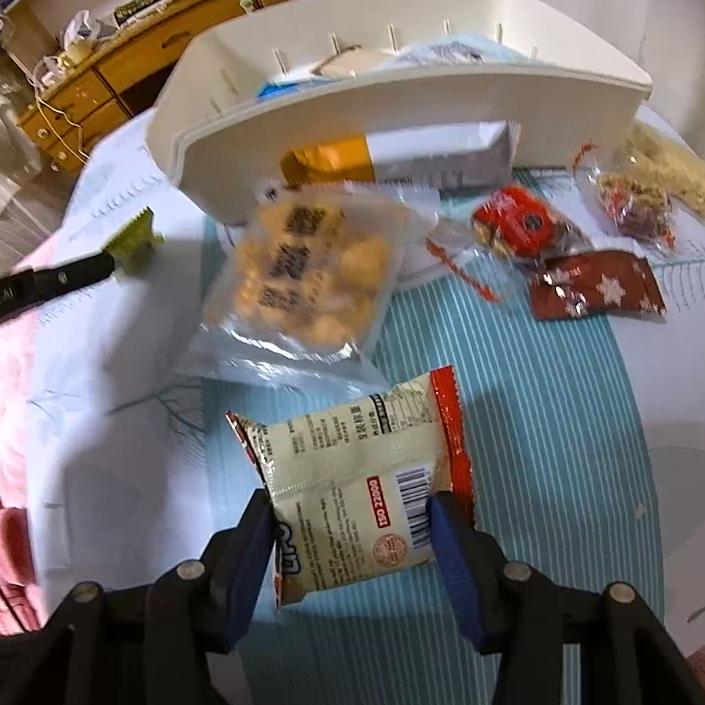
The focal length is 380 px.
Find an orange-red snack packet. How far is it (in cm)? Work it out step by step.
Position in the image: (350, 475)
Edge pixels: (343, 405), (379, 575)
Size in pixels = √((379 - 343)² + (575 - 405)²) = 174 px
Actual size ≈ 5.7 cm
Depth = focal length · actual size / size in pixels = 380 · 5.7 / 174 = 12.4 cm
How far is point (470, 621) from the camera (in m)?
0.068
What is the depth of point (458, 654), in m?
0.147
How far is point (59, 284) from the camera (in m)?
0.154
